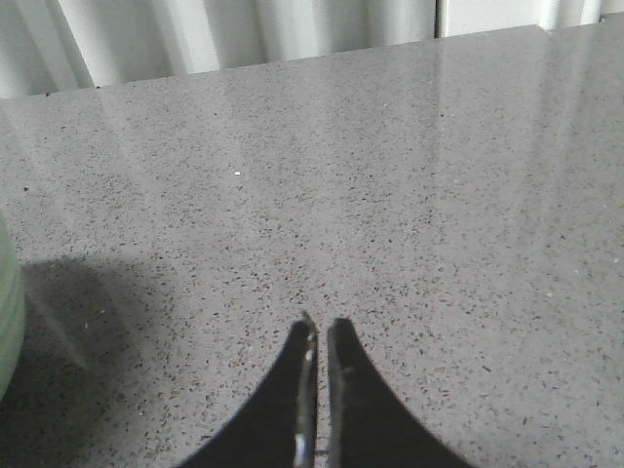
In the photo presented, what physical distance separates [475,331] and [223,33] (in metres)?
0.488

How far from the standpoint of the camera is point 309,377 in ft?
0.284

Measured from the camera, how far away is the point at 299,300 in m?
0.280

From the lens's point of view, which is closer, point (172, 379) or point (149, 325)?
point (172, 379)

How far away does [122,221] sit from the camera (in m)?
0.365

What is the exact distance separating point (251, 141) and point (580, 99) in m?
0.299

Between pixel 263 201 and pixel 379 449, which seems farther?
pixel 263 201

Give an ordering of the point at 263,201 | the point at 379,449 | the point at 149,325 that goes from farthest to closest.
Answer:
the point at 263,201 → the point at 149,325 → the point at 379,449

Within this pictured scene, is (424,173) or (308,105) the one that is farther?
(308,105)

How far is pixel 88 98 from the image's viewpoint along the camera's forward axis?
57.4 cm

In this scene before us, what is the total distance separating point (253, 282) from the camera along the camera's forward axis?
0.975 ft

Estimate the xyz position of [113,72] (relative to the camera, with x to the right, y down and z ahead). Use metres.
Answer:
(-0.258, -0.193, 0.615)

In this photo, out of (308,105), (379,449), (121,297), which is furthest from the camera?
(308,105)

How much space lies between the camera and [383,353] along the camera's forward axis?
0.245 metres

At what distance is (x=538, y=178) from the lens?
0.346m

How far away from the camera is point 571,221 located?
30.6cm

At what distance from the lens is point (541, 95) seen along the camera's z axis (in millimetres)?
447

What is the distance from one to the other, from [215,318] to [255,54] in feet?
1.453

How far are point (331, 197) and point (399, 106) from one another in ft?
0.515

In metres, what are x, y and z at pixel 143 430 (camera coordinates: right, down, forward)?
(-0.081, 0.098, 0.228)

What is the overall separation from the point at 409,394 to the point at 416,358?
2.0 cm

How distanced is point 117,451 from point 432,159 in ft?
0.955

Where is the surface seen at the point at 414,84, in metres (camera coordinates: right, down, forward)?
(0.104, -0.146, 0.500)
